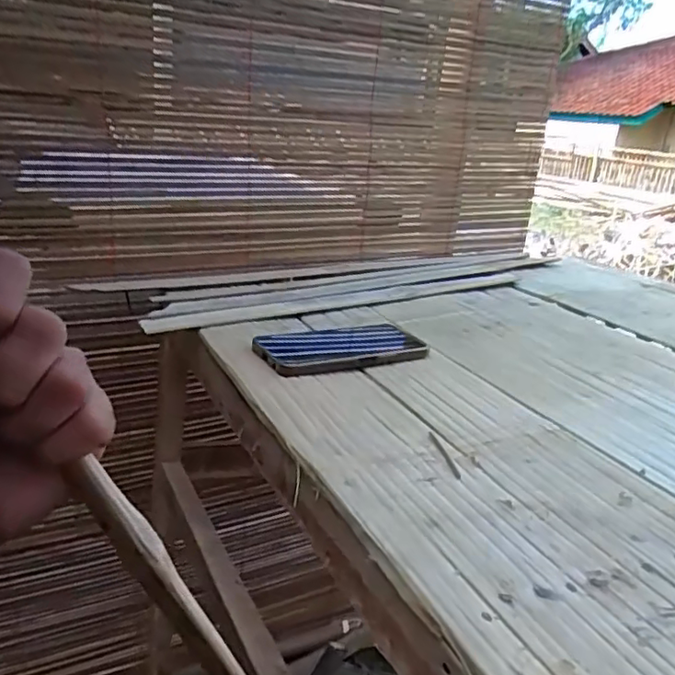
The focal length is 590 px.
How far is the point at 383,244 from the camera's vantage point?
3.095 ft

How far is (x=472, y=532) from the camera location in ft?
1.12

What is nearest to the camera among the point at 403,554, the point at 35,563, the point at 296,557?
the point at 403,554

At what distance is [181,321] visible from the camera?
24.76 inches

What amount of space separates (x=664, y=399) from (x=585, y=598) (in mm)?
306

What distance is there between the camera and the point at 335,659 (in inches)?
47.87

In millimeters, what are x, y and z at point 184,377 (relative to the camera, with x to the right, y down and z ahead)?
(-222, 58, 851)

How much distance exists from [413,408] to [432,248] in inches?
20.93

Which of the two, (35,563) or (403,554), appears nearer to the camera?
(403,554)

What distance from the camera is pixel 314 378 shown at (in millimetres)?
535

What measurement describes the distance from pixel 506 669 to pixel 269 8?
0.71 m

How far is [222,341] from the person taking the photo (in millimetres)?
584

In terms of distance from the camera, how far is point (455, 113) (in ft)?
2.94

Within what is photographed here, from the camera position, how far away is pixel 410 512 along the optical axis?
0.35 metres

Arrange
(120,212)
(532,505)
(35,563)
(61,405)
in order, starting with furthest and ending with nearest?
1. (35,563)
2. (120,212)
3. (532,505)
4. (61,405)

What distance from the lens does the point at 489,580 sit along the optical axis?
303 millimetres

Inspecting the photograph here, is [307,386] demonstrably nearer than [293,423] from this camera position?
No

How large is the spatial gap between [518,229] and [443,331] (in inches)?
16.98

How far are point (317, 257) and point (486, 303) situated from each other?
0.26 metres

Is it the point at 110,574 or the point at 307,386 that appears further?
the point at 110,574

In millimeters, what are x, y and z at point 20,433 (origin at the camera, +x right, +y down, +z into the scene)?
(-111, 34, 205)

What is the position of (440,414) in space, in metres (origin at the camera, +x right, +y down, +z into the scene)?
(0.086, 0.064, 0.485)

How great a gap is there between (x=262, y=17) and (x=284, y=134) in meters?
0.15
